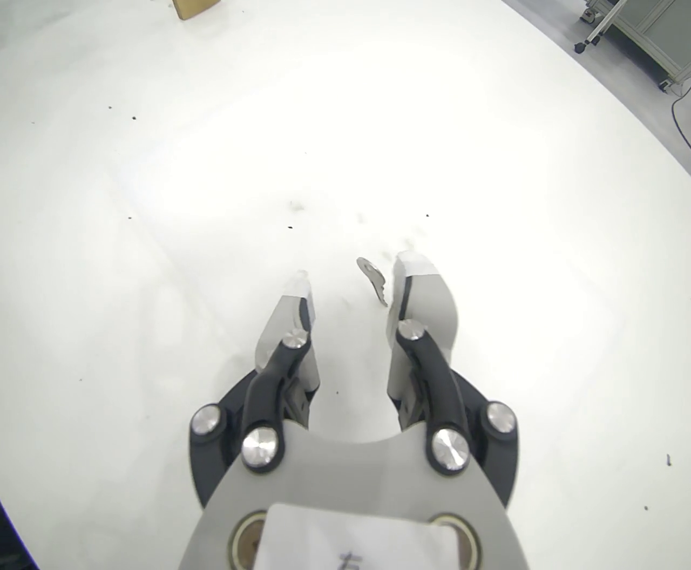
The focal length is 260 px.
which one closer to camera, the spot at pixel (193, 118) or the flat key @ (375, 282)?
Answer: the flat key @ (375, 282)
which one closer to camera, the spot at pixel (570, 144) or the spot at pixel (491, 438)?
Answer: the spot at pixel (491, 438)
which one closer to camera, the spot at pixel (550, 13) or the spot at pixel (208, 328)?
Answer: the spot at pixel (208, 328)
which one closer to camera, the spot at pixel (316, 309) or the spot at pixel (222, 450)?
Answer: the spot at pixel (222, 450)
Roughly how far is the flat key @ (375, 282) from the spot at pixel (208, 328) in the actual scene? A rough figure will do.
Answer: approx. 97 millimetres
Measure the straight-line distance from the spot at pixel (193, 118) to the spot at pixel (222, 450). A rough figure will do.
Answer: approx. 209 millimetres
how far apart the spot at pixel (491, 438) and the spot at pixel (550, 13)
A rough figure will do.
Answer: approx. 2823 millimetres
